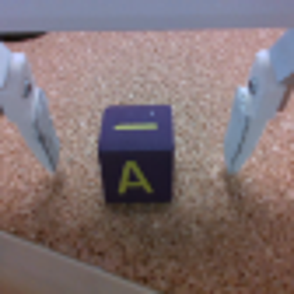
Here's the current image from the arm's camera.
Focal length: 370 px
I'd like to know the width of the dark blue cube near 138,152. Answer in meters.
The dark blue cube near 138,152: about 0.032 meters.
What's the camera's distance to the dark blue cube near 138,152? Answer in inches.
About 6.4 inches from the camera.
